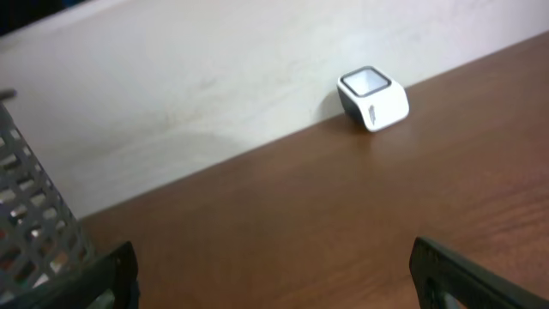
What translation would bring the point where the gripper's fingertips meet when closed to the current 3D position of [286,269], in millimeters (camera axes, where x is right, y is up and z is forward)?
(14, -98, 227)

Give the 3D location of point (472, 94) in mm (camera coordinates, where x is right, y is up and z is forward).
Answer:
(363, 112, 511)

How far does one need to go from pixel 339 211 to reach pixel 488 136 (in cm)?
24.2

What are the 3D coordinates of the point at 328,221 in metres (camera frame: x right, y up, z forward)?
(0.069, -0.087, 0.362)

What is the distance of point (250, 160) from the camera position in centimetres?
60.8

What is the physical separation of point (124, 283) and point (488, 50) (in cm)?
81.7

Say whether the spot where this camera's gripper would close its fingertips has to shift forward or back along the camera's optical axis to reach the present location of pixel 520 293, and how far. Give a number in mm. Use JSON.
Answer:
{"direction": "back", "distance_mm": 32}

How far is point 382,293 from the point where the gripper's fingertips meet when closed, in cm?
21.5

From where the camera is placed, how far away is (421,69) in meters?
0.63

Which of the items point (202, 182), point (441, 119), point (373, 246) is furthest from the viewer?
point (202, 182)

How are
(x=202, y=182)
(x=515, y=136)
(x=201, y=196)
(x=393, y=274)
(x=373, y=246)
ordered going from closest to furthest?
(x=393, y=274)
(x=373, y=246)
(x=515, y=136)
(x=201, y=196)
(x=202, y=182)

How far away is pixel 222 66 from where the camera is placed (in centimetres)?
56.9

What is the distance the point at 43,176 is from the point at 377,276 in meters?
0.41

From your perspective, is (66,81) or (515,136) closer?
(515,136)

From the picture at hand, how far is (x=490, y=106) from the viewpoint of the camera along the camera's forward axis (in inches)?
18.03

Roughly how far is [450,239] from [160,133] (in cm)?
55.7

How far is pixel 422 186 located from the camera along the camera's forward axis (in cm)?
35.8

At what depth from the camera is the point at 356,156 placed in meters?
0.47

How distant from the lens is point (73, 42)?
517 millimetres

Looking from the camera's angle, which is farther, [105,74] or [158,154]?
[158,154]

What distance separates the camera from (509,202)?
0.961 feet

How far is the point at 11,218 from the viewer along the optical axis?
0.28 meters

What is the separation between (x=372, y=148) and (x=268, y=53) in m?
0.28

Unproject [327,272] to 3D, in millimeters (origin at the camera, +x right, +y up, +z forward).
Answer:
(55, -126, 299)

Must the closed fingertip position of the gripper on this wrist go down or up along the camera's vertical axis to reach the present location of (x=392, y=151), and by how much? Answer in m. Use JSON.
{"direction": "up", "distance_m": 0.040}

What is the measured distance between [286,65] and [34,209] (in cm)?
47.4

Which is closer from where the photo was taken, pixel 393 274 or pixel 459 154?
pixel 393 274
